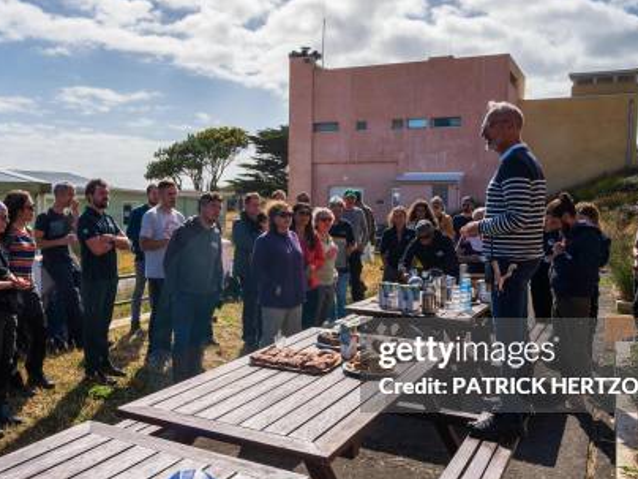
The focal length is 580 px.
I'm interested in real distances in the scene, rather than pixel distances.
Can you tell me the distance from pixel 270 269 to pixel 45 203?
14954 millimetres

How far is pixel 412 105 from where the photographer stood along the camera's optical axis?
30951mm

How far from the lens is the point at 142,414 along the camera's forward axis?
279 cm

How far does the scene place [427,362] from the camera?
391 cm

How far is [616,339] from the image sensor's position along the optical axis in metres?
7.24

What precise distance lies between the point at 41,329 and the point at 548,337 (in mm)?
4952

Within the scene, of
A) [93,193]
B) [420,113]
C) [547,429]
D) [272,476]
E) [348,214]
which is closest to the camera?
[272,476]

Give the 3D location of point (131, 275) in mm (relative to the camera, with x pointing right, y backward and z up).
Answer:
(-3419, -10330, -663)

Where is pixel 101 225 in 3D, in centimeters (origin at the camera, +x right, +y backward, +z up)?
(-218, -566, 14)

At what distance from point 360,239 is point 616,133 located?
25.2 metres

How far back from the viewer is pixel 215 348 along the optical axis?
696cm

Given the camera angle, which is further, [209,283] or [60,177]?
[60,177]

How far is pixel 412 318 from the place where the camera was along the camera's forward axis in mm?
5361

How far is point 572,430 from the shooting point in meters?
4.82

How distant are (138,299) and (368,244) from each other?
4.63 meters

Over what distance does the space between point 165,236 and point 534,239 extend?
422 cm

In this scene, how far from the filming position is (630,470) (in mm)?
3783

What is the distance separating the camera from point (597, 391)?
18.4 feet

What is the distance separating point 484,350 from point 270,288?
2099mm

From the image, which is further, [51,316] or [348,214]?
[348,214]

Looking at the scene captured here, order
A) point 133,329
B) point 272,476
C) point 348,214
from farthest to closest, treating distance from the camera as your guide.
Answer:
point 348,214 → point 133,329 → point 272,476

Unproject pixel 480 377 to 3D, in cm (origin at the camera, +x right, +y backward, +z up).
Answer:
(149, -545, -127)

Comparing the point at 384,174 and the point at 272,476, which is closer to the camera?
the point at 272,476
